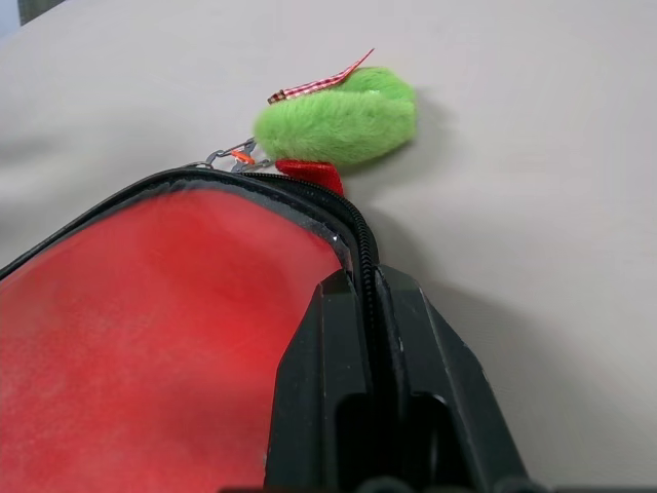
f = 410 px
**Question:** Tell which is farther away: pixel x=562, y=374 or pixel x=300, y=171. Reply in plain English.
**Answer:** Pixel x=300, y=171 is deeper.

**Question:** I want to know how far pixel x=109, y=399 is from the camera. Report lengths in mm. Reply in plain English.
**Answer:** Roughly 109 mm.

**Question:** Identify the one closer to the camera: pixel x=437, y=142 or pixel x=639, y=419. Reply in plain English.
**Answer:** Pretty sure it's pixel x=639, y=419.

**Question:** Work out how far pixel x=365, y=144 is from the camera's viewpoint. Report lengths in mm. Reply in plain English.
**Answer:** Its depth is about 148 mm.

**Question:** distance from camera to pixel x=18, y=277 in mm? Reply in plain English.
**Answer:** About 155 mm.

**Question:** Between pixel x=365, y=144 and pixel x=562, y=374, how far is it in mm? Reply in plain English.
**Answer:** Around 95 mm.

